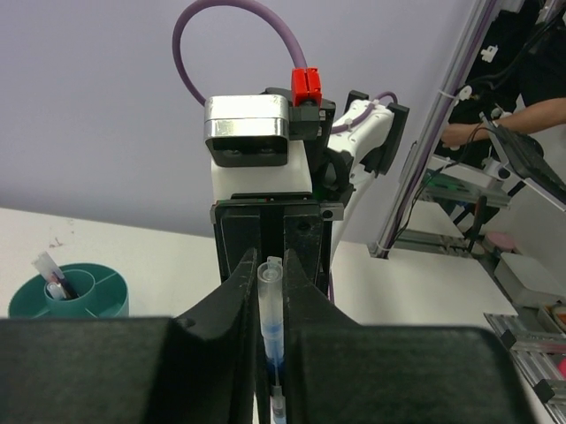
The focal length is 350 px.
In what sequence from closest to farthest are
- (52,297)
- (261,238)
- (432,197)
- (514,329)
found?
(261,238), (52,297), (514,329), (432,197)

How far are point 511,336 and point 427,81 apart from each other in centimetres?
56.5

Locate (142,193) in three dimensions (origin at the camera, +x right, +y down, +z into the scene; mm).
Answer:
(-344, -49, 812)

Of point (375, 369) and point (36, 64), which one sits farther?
point (36, 64)

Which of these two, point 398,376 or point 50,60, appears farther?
point 50,60

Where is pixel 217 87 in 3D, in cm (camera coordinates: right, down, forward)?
(-14.4, -25.5, 69.2)

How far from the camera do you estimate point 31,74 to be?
66.9 cm

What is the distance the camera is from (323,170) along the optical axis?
1.037ft

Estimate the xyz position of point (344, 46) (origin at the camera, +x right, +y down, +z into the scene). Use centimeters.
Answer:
(10.8, -32.5, 66.2)

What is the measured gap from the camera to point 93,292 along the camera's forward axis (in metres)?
0.491

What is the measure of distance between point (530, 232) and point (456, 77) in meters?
2.421

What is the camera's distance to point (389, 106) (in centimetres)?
50.1

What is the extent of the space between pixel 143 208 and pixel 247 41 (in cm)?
45.2

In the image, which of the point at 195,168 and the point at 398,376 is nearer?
the point at 398,376

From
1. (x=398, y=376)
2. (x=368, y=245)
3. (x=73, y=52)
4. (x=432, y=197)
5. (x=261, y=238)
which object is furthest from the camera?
(x=432, y=197)

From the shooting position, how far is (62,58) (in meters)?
0.657

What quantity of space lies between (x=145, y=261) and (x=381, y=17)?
669 mm

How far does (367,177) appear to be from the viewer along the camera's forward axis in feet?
1.815

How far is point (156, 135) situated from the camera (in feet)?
2.432

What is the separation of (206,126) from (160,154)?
0.654 meters

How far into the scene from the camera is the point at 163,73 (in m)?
0.676

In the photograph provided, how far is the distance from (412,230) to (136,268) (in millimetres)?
778

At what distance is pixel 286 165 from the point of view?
0.200 meters
